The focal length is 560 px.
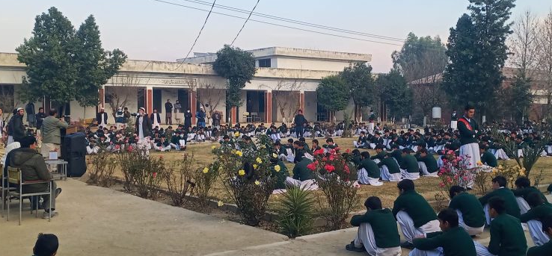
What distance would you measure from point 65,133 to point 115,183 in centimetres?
199

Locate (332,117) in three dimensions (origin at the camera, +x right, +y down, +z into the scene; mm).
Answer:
(4431, -820, 43734)

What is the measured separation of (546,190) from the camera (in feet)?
41.5

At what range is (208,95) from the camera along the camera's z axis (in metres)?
38.8

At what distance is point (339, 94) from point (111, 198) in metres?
30.7

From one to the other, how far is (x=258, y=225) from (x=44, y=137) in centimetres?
710

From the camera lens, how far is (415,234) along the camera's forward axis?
7493mm

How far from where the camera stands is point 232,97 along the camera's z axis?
38.8 m

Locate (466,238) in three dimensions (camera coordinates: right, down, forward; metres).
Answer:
(2.07, 1.20, 5.98)

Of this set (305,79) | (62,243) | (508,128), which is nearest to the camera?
(62,243)

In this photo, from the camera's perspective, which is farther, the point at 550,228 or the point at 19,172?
the point at 19,172

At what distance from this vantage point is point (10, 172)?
9.25m

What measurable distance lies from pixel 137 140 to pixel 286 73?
78.5 ft

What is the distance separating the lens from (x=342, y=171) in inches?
364

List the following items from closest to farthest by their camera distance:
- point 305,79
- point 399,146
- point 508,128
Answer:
1. point 399,146
2. point 508,128
3. point 305,79

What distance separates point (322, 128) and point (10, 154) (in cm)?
2369

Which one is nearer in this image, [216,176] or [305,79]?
[216,176]

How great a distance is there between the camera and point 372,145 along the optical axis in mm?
24341

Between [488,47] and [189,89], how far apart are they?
19.5m

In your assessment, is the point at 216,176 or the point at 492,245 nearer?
the point at 492,245

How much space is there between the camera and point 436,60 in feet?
191

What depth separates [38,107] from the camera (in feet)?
109

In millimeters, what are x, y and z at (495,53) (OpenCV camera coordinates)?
(13667, -4659, 34091)
